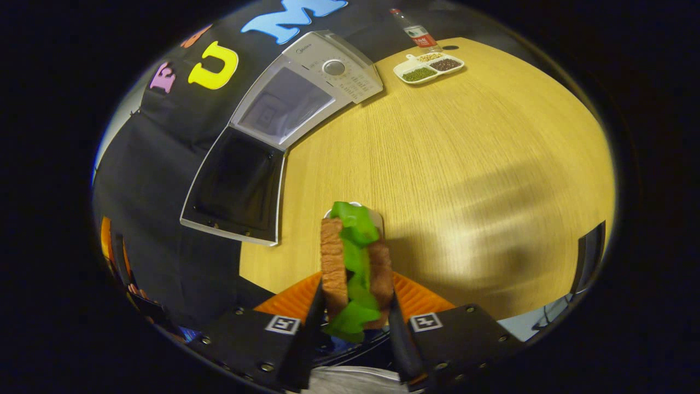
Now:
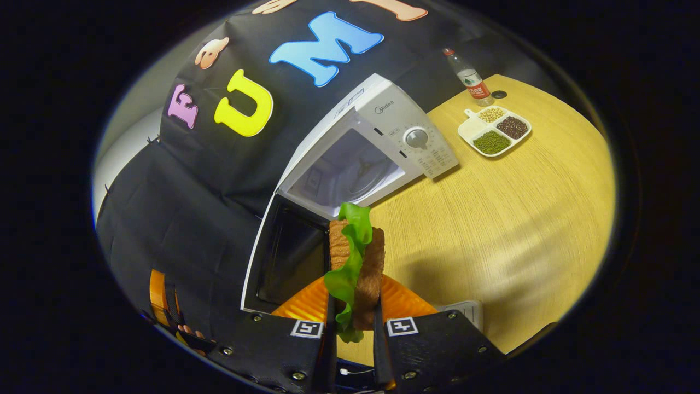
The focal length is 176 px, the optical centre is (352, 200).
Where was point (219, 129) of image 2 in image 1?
[191, 88]
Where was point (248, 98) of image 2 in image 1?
[218, 60]
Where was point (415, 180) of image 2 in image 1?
[346, 106]
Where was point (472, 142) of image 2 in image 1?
[402, 75]
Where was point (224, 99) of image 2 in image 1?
[198, 64]
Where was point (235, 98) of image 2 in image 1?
[208, 61]
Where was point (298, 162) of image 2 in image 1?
[244, 98]
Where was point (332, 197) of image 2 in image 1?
[281, 128]
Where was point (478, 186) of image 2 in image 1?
[395, 107]
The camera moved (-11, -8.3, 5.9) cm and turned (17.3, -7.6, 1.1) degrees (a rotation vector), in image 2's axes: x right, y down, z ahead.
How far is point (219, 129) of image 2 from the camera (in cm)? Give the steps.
In image 1: (191, 88)
Lens distortion: too large to triangulate
Depth ~ 61.1 cm
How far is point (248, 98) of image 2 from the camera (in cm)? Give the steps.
In image 1: (218, 60)
Lens distortion: too large to triangulate
Depth ~ 50.7 cm
